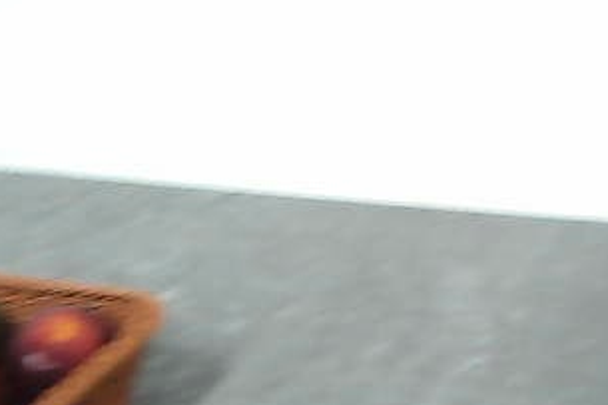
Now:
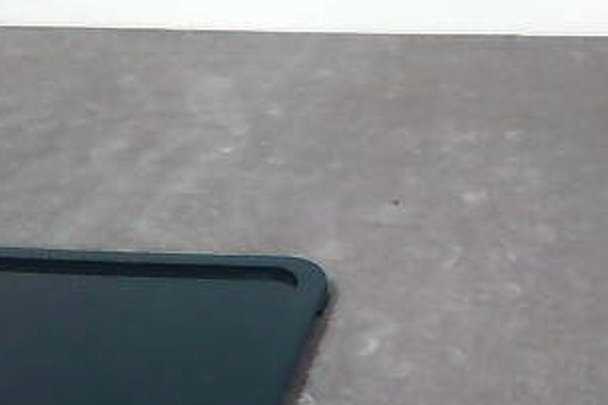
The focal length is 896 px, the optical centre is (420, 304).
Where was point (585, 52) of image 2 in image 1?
out of view
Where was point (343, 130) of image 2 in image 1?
[580, 347]
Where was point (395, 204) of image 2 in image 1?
out of view
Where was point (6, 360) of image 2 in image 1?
out of view
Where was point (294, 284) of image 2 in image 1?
out of view
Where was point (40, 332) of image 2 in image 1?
out of view
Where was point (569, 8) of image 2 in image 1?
out of view
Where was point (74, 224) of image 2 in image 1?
out of view
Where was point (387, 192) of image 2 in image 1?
out of view
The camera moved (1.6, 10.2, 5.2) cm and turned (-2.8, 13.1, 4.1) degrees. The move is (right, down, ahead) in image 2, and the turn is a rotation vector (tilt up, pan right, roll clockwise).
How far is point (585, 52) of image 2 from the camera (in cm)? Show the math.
Same point in image 1: out of view, so can't triangulate
Depth by eye: about 65.8 cm
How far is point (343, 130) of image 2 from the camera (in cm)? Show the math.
Same point in image 1: (580, 347)
Lens distortion: small
With the camera's turn undone = (580, 347) rotated by (2.8, -13.1, -4.1) degrees = (375, 299)
Parallax in y = 299 - 130 = 169 px
Pixels from centre = 299 - 304 = -5 px
Depth = (focal length * move down - pixels from centre * move ahead) / parallax = (896 * 10.2 - (-5) * 5.2) / 169 = (9139.2 - (-26)) / 169 = 9165.2 / 169 = 54.2 cm
